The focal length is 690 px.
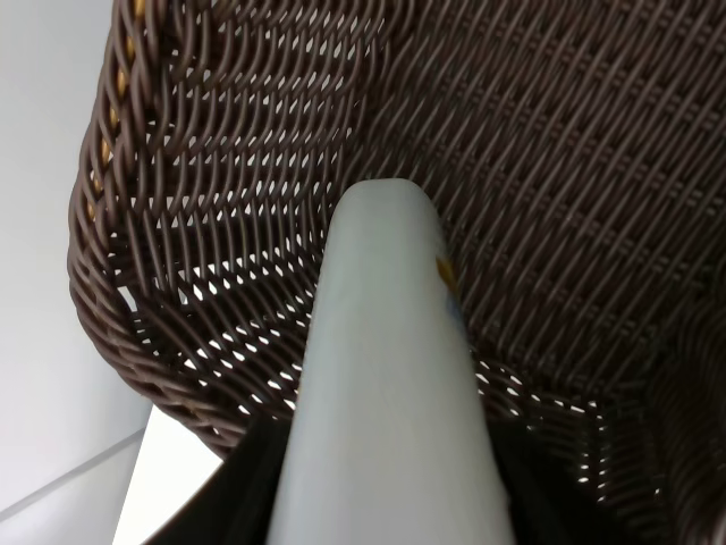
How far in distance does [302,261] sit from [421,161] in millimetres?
55

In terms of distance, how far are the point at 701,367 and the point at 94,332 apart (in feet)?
0.58

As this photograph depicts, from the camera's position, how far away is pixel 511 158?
23.1 cm

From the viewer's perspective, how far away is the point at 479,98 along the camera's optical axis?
230 millimetres

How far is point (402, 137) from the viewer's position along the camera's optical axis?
24.4 centimetres

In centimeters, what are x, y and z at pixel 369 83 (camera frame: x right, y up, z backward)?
(0.3, 6.3, -23.6)

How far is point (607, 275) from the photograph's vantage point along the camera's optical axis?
22.6 cm

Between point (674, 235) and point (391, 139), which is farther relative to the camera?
point (391, 139)

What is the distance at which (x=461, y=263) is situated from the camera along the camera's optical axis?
246 mm

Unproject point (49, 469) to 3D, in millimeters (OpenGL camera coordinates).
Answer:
(-154, -99, -344)

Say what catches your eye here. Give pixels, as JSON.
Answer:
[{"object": "white shampoo bottle", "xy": [386, 387]}]

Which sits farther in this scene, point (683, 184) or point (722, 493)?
point (683, 184)

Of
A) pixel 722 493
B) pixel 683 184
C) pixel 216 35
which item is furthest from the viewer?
pixel 683 184

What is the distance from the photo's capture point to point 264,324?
0.22 metres

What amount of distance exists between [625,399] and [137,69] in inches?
7.11

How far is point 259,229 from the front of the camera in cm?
23.4

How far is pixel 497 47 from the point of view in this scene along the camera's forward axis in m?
0.23

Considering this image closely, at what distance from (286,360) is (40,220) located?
0.12m
